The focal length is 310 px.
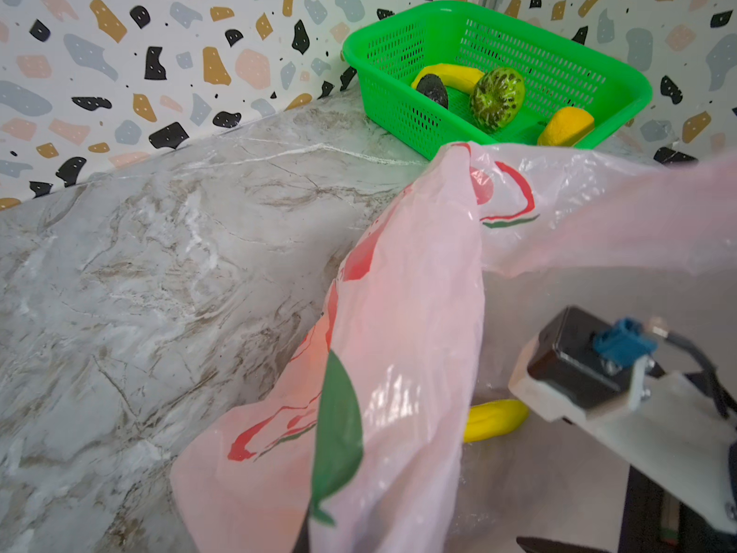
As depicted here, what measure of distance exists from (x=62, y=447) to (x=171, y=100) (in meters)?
0.447

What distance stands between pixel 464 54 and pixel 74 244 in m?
0.665

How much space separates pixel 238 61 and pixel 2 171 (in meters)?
0.354

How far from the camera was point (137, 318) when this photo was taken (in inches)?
12.89

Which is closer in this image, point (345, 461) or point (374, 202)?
point (345, 461)

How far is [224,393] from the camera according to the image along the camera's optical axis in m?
0.292

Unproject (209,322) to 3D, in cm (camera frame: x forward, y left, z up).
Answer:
(33.0, 17.4, -4.7)

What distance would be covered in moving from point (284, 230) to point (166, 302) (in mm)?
158

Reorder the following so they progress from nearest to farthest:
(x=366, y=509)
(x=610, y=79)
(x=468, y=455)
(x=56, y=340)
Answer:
1. (x=366, y=509)
2. (x=468, y=455)
3. (x=56, y=340)
4. (x=610, y=79)

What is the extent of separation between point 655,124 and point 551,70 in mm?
199

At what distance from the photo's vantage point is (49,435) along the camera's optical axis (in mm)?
264

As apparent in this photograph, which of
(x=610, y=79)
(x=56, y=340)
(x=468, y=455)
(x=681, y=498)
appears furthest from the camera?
(x=610, y=79)

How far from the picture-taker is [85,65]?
0.388m

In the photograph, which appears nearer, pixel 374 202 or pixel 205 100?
pixel 374 202

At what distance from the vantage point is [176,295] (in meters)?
0.344

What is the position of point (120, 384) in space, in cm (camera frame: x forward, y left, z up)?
(29.1, 24.7, -10.0)

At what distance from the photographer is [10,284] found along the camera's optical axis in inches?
13.48

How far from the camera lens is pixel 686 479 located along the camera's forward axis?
14.0cm

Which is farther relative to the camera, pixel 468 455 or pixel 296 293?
pixel 296 293

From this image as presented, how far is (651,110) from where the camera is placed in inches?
21.34

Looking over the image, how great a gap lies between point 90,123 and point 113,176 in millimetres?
69

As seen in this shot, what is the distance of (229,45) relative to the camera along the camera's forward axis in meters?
0.469

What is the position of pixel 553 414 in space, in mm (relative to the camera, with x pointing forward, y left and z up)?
(165, -94, -66)
